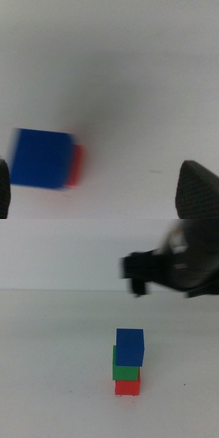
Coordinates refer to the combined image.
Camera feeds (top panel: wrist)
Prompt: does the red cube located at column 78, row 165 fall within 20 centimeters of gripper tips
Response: no

